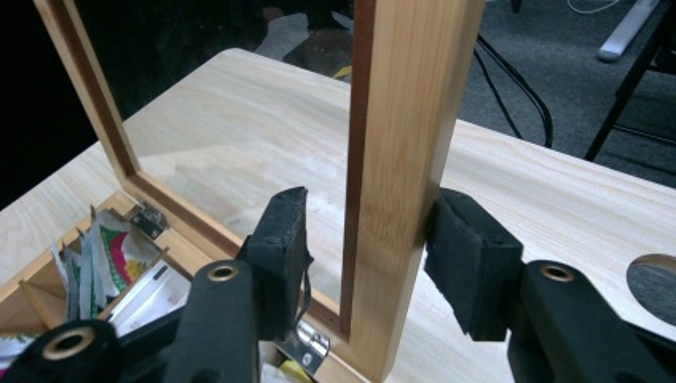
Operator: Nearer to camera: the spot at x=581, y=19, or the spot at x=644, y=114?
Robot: the spot at x=644, y=114
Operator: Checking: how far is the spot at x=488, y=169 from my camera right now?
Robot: 30.4 cm
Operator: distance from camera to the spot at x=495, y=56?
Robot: 138.1 cm
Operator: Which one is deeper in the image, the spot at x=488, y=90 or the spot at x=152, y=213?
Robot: the spot at x=488, y=90
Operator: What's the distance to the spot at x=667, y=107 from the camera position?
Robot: 109.4 cm
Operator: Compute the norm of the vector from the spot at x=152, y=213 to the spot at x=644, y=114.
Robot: 142.6 cm
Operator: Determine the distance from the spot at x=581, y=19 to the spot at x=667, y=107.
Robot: 57.4 cm
